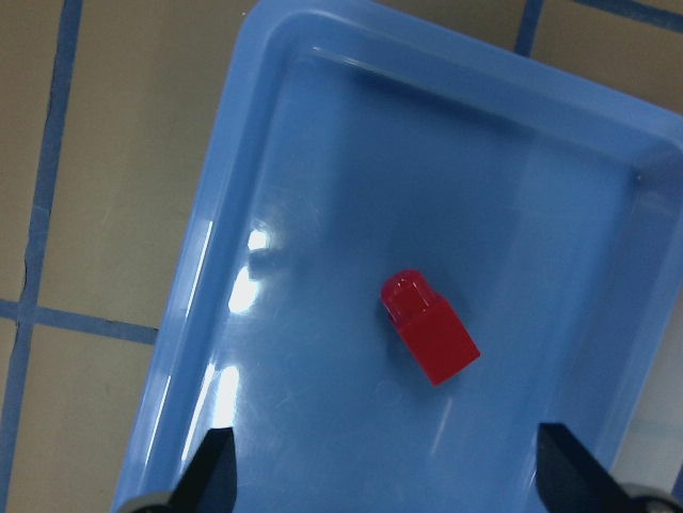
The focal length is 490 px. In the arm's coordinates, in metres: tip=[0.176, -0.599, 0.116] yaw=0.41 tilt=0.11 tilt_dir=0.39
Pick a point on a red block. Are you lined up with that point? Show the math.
Red block: at (430, 328)
Going straight down, the gripper lands at: (344, 337)
Offset right in the picture ≈ 0.041 m
Offset up in the picture ≈ 0.011 m
Picture right, in the arm's axes = (cos(yaw), sin(yaw)) = (cos(0.41), sin(0.41)) = (0.917, 0.399)
Picture up, in the arm's axes = (-sin(yaw), cos(yaw)) = (-0.399, 0.917)
Move = offset right · picture right + offset up · picture up = 0.041 · (0.917, 0.399) + 0.011 · (-0.399, 0.917) = (0.033, 0.026) m
Goal = tip + move = (0.176, -0.599) + (0.033, 0.026) = (0.209, -0.573) m
Length of the move = √(0.033² + 0.026²) = 0.042 m
Lined up (within 0.02 m)? 0.042 ≥ 0.02, so no
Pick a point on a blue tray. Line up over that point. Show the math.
Blue tray: at (208, 278)
Going straight down, the gripper lands at: (344, 337)
Offset right in the picture ≈ -0.069 m
Offset up in the picture ≈ 0.039 m
Picture right, in the arm's axes = (cos(yaw), sin(yaw)) = (cos(0.41), sin(0.41)) = (0.917, 0.399)
Picture up, in the arm's axes = (-sin(yaw), cos(yaw)) = (-0.399, 0.917)
Move = offset right · picture right + offset up · picture up = -0.069 · (0.917, 0.399) + 0.039 · (-0.399, 0.917) = (-0.079, 0.008) m
Goal = tip + move = (0.176, -0.599) + (-0.079, 0.008) = (0.097, -0.591) m
Length of the move = √((-0.079)² + 0.008²) = 0.079 m
Lined up to begin with (within 0.02 m)? 0.079 ≥ 0.02, so no
